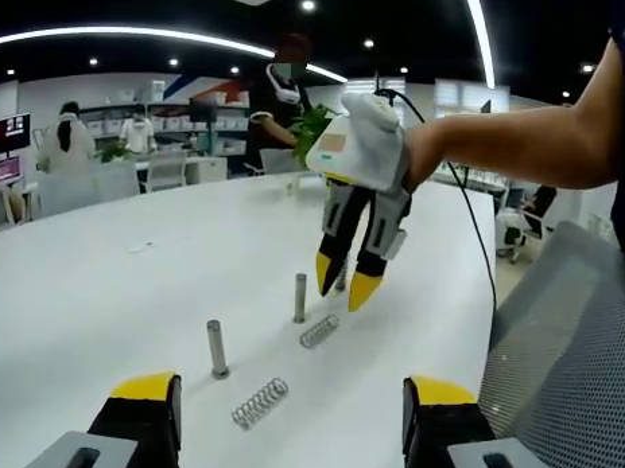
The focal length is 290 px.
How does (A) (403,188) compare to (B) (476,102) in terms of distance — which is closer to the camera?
(A) (403,188)

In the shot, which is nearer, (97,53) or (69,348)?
(69,348)

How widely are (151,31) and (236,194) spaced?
3.261 m

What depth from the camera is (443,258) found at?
52.8cm

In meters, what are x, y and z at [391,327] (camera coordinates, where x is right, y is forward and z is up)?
(0.093, 0.312, -0.108)

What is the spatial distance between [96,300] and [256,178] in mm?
1221

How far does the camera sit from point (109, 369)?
0.654 ft

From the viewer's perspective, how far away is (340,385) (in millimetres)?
226

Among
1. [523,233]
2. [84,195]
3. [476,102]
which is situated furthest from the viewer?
[476,102]

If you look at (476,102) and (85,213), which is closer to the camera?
(85,213)

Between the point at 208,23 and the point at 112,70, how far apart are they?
5.991ft

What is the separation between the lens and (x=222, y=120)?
14.464 feet

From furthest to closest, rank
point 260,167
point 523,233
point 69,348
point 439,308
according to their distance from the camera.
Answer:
point 523,233
point 260,167
point 439,308
point 69,348

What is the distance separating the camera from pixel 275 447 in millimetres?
160

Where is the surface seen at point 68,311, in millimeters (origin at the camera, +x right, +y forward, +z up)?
(-324, 265, -99)

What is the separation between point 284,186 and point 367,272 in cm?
102.2

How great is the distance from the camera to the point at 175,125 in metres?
4.322

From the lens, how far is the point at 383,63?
435.4 centimetres

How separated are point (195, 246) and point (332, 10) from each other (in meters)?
4.012

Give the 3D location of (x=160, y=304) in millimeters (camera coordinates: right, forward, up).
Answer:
(-193, 319, -89)

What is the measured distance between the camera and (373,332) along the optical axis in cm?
30.2

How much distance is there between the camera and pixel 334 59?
446.3cm

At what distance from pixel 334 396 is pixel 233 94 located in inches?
222.99
